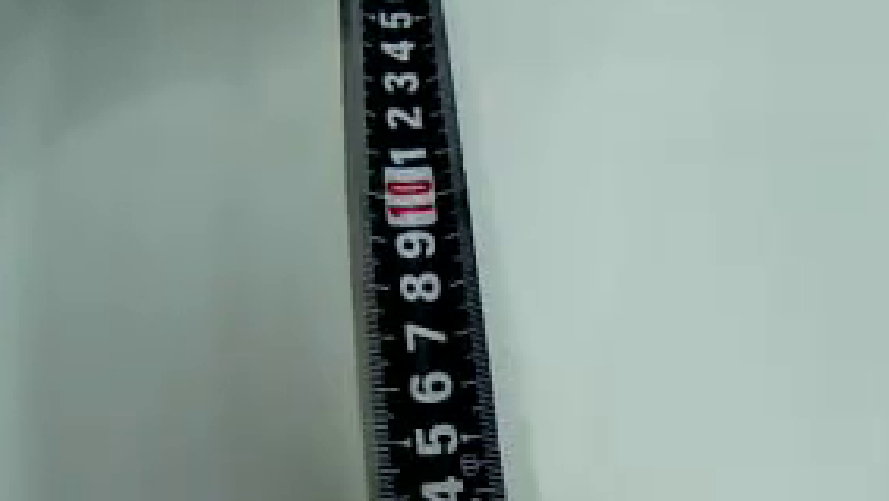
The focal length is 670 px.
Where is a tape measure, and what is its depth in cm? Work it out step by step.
Position in the image: (433, 417)
Endpoints: (362, 309), (478, 295)
Size in the image = sqrt((478 - 362)**2 + (309 - 295)**2) = 117 px
Physical size ~ 2.2 cm
Depth = focal length * physical size / size in the image = 670 * 2.2 / 117 = 12.6 cm
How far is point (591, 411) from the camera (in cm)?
13.6
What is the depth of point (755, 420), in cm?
13.4
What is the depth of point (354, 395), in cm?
13.8
